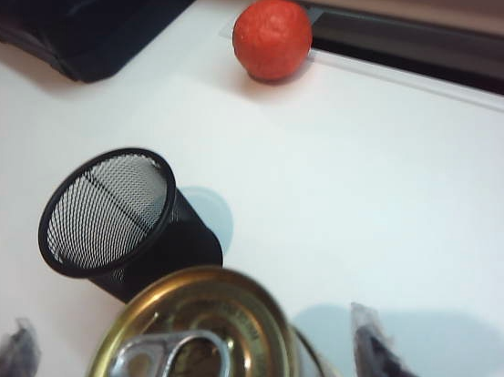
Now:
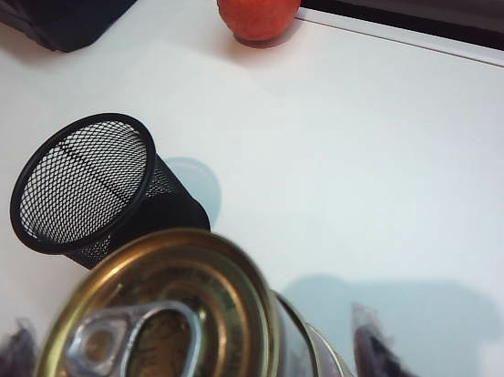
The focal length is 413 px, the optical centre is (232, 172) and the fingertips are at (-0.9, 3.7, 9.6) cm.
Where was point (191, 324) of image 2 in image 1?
[221, 351]
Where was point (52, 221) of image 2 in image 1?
[78, 247]
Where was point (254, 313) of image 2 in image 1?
[276, 344]
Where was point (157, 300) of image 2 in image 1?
[189, 328]
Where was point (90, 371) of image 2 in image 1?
out of view
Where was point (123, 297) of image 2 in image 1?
[159, 325]
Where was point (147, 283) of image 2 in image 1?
[180, 313]
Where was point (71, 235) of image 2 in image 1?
[94, 261]
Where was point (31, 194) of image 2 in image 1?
[57, 220]
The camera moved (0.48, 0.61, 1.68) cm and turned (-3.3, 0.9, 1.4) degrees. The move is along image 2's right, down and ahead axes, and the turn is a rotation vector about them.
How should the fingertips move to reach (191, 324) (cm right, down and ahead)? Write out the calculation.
Match in image 1: (221, 351)
Lens distortion: small
Corrected for the turn = (221, 351) rotated by (3.3, -0.9, -1.4) degrees = (219, 324)
Shift in x = 219 - 191 = 28 px
Pixels from centre = 219 - 232 = -13 px
Depth = (focal length * move right - pixels from centre * move ahead) / shift = (413 * 0.48 - (-13) * 1.68) / 28 = (198.24 - (-21.84)) / 28 = 220.08 / 28 = 7.9 cm
Right of the camera = (x - centre x) * depth / focal length = (191 - 232) * 7.9 / 413 = -0.8 cm
Down from the camera = (y - centre y) * depth / focal length = (324 - 172) * 7.9 / 413 = 2.9 cm
From the fingertips = (right, down, depth) - fingertips = (-0.8, 2.9, 7.9) - (-0.9, 3.7, 9.6) = (0.1, -0.8, -1.7) cm
Would closing now pinch that exact spot? maybe
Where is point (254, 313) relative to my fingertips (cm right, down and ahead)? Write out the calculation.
Match in image 1: (276, 344)
Lens distortion: small
Corrected for the turn = (276, 344) rotated by (3.3, -0.9, -1.4) degrees = (272, 315)
Shift in x = 272 - 254 = 18 px
Pixels from centre = 272 - 232 = 40 px
Depth = (focal length * move right - pixels from centre * move ahead) / shift = (413 * 0.48 - 40 * 1.68) / 18 = (198.24 - 67.2) / 18 = 131.04 / 18 = 7.3 cm
Right of the camera = (x - centre x) * depth / focal length = (254 - 232) * 7.3 / 413 = 0.4 cm
Down from the camera = (y - centre y) * depth / focal length = (313 - 172) * 7.3 / 413 = 2.5 cm
From the fingertips = (right, down, depth) - fingertips = (0.4, 2.5, 7.3) - (-0.9, 3.7, 9.6) = (1.3, -1.2, -2.3) cm
Would closing now pinch that exact spot? no
